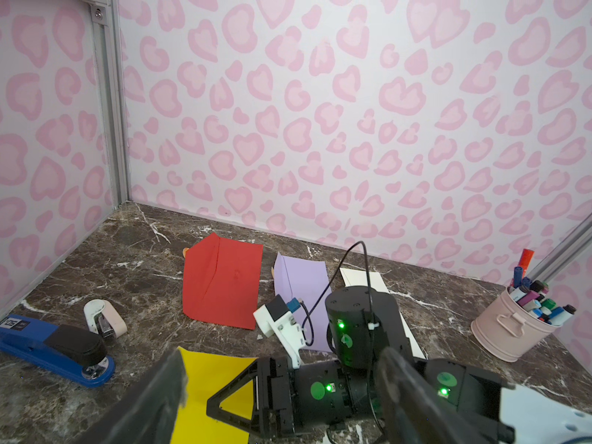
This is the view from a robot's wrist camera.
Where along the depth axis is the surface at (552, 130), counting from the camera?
Roughly 23.0 inches.
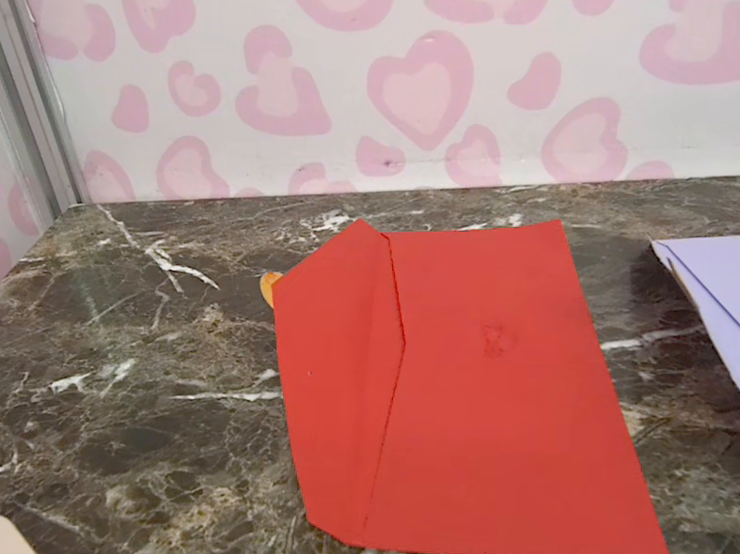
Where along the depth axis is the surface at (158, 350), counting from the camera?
Roughly 12.9 inches.
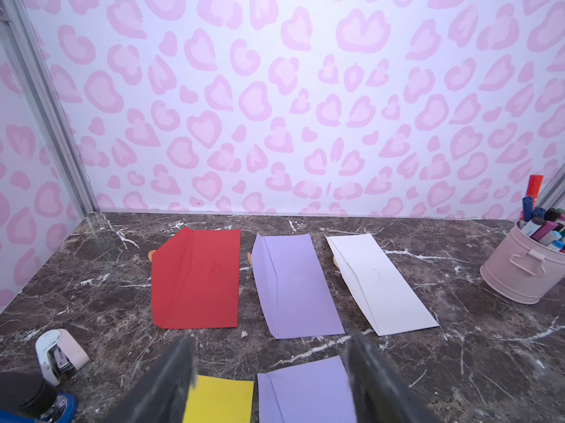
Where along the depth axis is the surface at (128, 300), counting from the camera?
Roughly 14.7 inches.
